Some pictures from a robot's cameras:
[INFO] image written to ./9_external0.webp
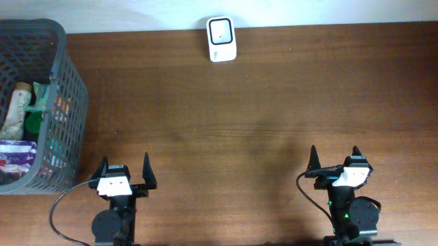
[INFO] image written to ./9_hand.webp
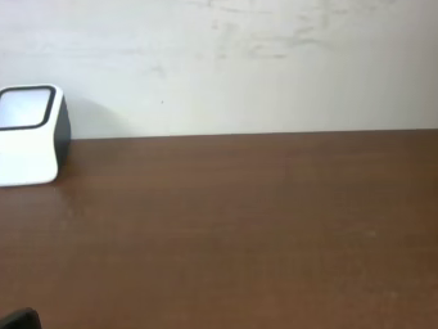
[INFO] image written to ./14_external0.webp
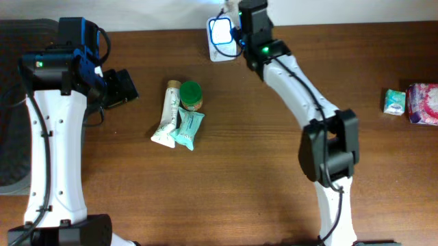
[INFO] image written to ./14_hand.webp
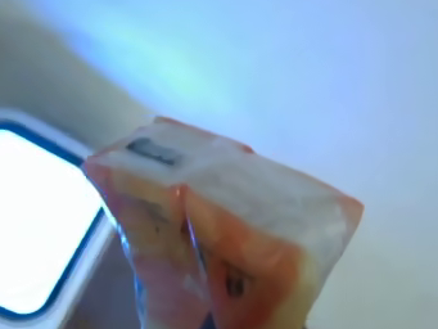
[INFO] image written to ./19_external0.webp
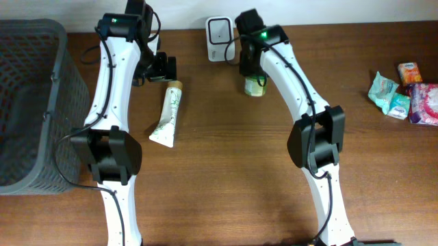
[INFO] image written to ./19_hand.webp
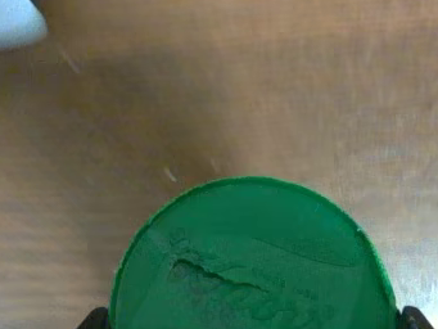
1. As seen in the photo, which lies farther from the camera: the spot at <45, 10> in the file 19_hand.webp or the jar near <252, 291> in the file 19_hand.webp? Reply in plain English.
The farther one is the spot at <45, 10> in the file 19_hand.webp.
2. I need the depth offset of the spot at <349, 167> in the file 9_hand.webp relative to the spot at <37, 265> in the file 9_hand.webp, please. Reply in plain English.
Depth difference is 5.4 in.
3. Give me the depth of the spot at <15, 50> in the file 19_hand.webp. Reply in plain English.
I'd estimate 6.8 in.
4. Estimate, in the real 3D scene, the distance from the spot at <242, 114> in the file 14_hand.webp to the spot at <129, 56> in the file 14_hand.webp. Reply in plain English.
That's roughly 2.7 in.
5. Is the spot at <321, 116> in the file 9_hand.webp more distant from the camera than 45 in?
No
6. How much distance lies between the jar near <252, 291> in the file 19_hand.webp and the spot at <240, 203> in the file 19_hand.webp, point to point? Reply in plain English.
Around 0.8 in, point to point.
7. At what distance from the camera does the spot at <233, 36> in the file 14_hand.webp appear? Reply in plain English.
Around 8.0 in.
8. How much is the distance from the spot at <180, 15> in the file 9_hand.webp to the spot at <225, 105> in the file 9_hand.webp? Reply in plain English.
Roughly 5.5 in.
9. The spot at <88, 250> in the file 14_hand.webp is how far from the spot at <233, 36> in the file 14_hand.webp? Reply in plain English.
They're about 5.1 in apart.
